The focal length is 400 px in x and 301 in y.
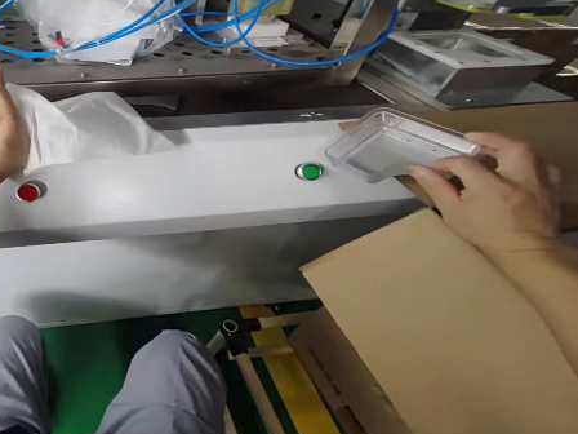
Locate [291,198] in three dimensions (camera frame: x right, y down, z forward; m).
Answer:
(0.004, -0.032, 0.597)

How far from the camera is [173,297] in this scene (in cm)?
113.3

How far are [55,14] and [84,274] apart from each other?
730 millimetres

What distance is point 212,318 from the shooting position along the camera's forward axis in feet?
4.767

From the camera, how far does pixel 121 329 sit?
1.297 m

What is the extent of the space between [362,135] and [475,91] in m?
0.291

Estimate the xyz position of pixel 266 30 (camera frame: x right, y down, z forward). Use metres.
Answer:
(-0.016, -0.417, 0.683)

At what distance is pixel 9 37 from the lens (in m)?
0.539

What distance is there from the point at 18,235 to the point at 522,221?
486 mm

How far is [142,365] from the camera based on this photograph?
30.20 inches

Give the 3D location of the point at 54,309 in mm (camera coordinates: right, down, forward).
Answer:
(-566, 336, 1000)

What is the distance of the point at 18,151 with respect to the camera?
356 millimetres

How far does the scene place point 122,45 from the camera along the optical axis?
0.555 metres

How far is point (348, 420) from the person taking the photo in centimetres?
93.5

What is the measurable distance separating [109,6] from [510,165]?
1.881 ft

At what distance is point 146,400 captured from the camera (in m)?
0.691
